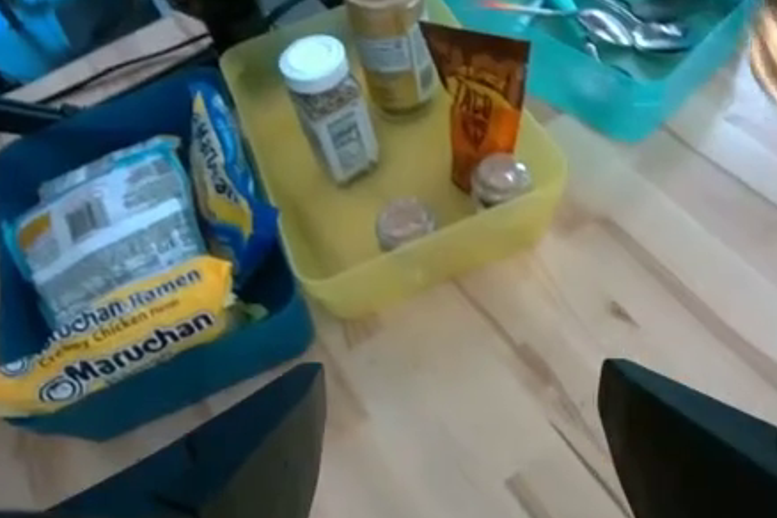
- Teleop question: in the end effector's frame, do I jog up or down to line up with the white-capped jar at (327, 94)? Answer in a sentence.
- In the gripper frame, the vertical direction toward the white-capped jar at (327, 94) is up.
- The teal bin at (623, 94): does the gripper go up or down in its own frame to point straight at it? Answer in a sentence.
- To aim directly at the teal bin at (623, 94), the end effector must shift, in its own frame, up.
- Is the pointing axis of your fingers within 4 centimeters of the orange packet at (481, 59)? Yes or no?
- no
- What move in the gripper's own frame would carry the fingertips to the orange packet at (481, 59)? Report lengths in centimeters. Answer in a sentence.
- The hand-frame displacement from the fingertips to the orange packet at (481, 59) is 2.7 centimeters right, 6.6 centimeters up and 29.4 centimeters forward.
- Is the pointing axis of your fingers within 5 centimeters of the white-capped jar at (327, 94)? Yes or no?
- no
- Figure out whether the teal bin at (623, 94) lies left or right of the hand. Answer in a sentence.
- Relative to my fingers, the teal bin at (623, 94) is on my right.
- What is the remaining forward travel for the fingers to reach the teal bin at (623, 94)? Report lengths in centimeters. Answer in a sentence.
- The approach depth from the fingertips to the teal bin at (623, 94) is about 34.1 centimeters.
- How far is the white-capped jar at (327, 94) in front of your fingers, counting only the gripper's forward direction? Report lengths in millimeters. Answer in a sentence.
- The along-axis distance from the fingertips to the white-capped jar at (327, 94) works out to 310 millimeters.
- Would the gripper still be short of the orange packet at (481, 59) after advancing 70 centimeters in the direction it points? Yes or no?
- no
